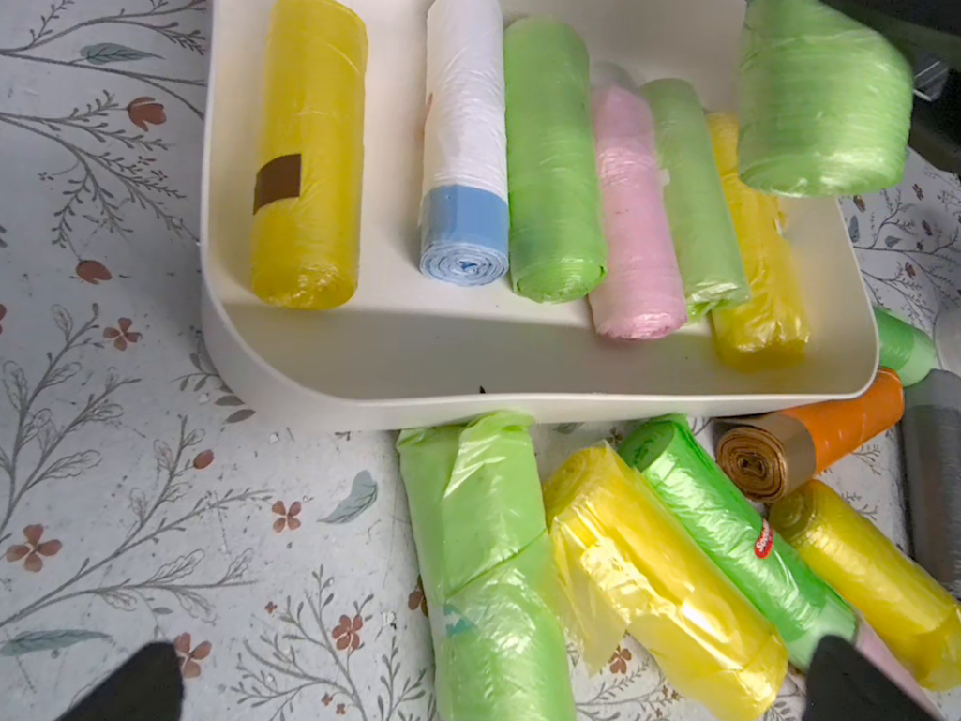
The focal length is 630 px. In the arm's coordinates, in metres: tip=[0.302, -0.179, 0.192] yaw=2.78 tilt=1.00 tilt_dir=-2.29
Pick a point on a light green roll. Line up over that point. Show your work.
Light green roll: pixel (555, 187)
Going straight down, the gripper lands at: (262, 647)
Offset right in the picture ≈ 0.102 m
Offset up in the picture ≈ 0.191 m
Picture right, in the arm's axes = (cos(yaw), sin(yaw)) = (cos(2.78), sin(2.78)) = (-0.935, 0.354)
Picture up, in the arm's axes = (-sin(yaw), cos(yaw)) = (-0.354, -0.935)
Move = offset right × picture right + offset up × picture up = 0.102 × (-0.935, 0.354) + 0.191 × (-0.354, -0.935) = (-0.163, -0.142) m
Target = tip + move = (0.302, -0.179) + (-0.163, -0.142) = (0.139, -0.321) m
Length of the move = √((-0.163)² + (-0.142)²) = 0.216 m
Lined up to begin with (within 0.02 m)? 0.216 ≥ 0.02, so no
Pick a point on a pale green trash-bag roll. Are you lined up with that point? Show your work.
Pale green trash-bag roll: pixel (467, 465)
Going straight down, the gripper lands at: (262, 647)
Offset right in the picture ≈ 0.065 m
Offset up in the picture ≈ 0.063 m
Picture right, in the arm's axes = (cos(yaw), sin(yaw)) = (cos(2.78), sin(2.78)) = (-0.935, 0.354)
Picture up, in the arm's axes = (-sin(yaw), cos(yaw)) = (-0.354, -0.935)
Move = offset right × picture right + offset up × picture up = 0.065 × (-0.935, 0.354) + 0.063 × (-0.354, -0.935) = (-0.083, -0.036) m
Target = tip + move = (0.302, -0.179) + (-0.083, -0.036) = (0.219, -0.215) m
Length of the move = √((-0.083)² + (-0.036)²) = 0.090 m
Lined up (within 0.02 m)? 0.090 ≥ 0.02, so no
